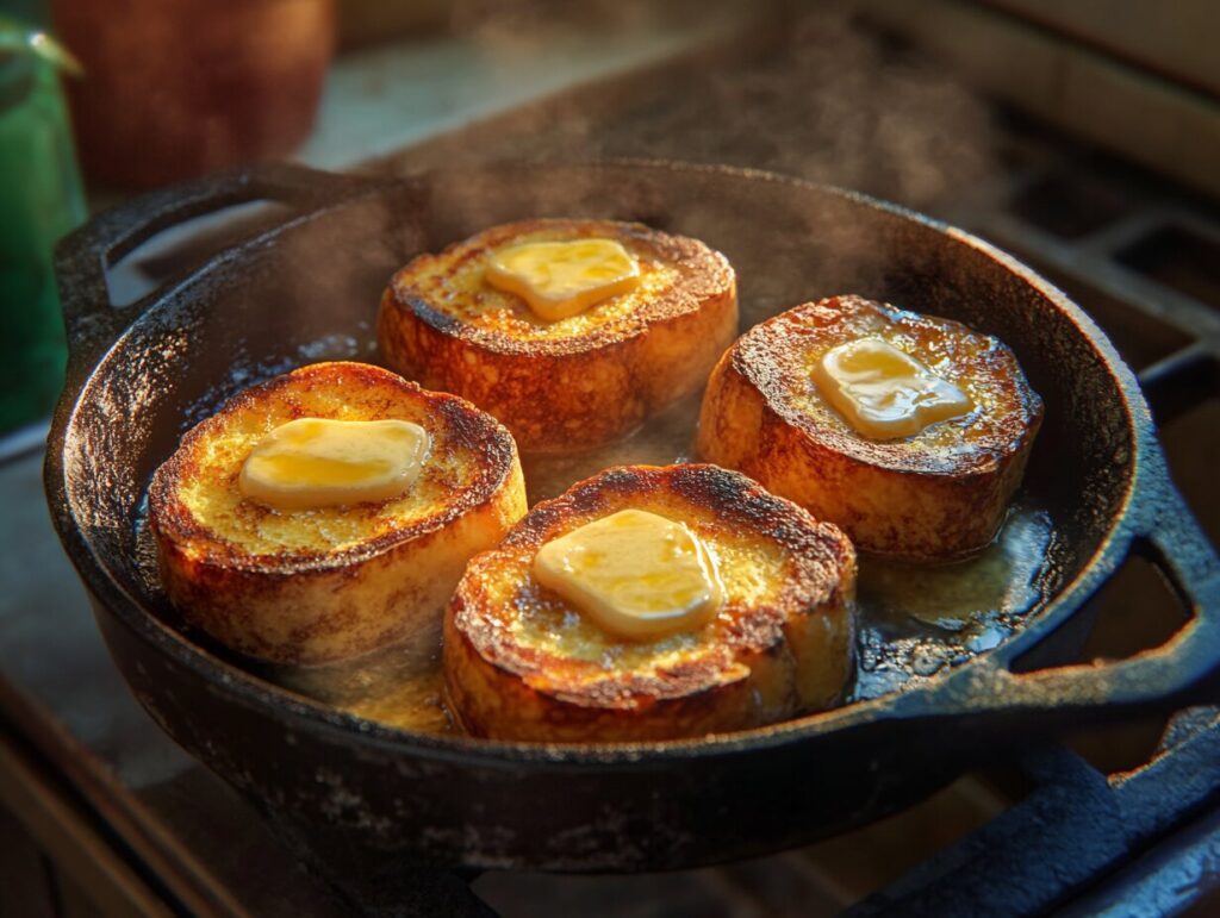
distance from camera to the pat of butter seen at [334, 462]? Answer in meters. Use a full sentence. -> In this image, the depth of the pat of butter seen at [334, 462] is roughly 0.538 meters.
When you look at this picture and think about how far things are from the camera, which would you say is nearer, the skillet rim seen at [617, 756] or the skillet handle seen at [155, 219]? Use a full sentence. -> Depth-wise, of the skillet rim seen at [617, 756] and the skillet handle seen at [155, 219], the nearer is the skillet rim.
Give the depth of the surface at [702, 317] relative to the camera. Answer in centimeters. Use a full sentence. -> Relative to the camera, the surface at [702, 317] sits at a depth of 61.1 centimeters.
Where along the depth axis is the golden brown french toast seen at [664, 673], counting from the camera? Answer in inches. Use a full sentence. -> Seen from the camera, the golden brown french toast seen at [664, 673] lies at a depth of 18.8 inches.
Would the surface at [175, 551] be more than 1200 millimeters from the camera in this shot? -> No
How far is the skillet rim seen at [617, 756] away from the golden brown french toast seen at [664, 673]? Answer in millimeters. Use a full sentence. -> The direct distance between the skillet rim seen at [617, 756] and the golden brown french toast seen at [664, 673] works out to 44 millimeters.
